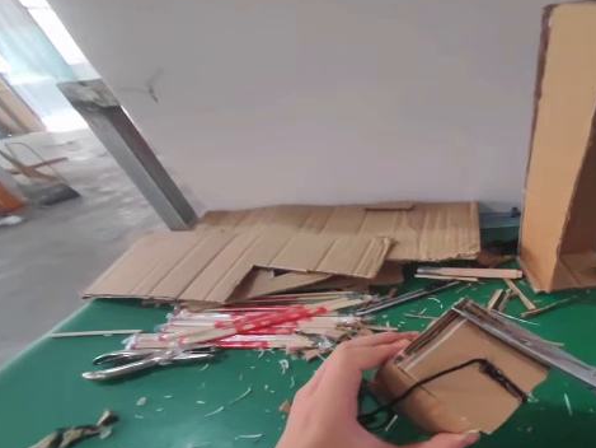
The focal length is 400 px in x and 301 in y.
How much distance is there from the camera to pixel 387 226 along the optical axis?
52.7 centimetres

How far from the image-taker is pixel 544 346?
0.196m

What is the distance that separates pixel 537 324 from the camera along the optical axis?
0.322 m

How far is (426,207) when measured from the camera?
1.854ft

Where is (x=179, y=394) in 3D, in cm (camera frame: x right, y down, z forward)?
(-10.8, 20.3, 37.0)

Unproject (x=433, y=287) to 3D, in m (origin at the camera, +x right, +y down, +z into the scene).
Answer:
(0.151, 0.089, 0.428)

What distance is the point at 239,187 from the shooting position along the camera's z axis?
0.735 meters

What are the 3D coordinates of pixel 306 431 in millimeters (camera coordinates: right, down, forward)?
(1, 142, 192)

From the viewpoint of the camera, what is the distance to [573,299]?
342 millimetres

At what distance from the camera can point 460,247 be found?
16.76 inches

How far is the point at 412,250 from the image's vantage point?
448mm

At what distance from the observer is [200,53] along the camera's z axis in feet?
2.658
